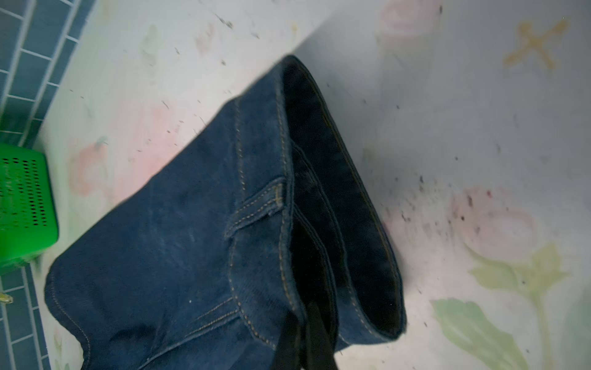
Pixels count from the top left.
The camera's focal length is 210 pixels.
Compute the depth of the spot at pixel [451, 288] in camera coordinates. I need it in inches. The spot at pixel [451, 288] is at a depth of 5.2in.
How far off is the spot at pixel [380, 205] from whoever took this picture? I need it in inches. The estimated depth of the spot at pixel [380, 205] from the camera is 5.8in.
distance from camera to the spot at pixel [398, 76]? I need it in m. The camera sees the spot at pixel [398, 76] at a depth of 0.140m.
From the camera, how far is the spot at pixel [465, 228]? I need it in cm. The range from the camera to the spot at pixel [465, 228] is 12.7cm.
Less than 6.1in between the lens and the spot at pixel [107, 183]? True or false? false
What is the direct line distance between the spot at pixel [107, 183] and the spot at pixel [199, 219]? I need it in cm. The segment joining the spot at pixel [107, 183] and the spot at pixel [199, 219] has a length of 25.1cm.
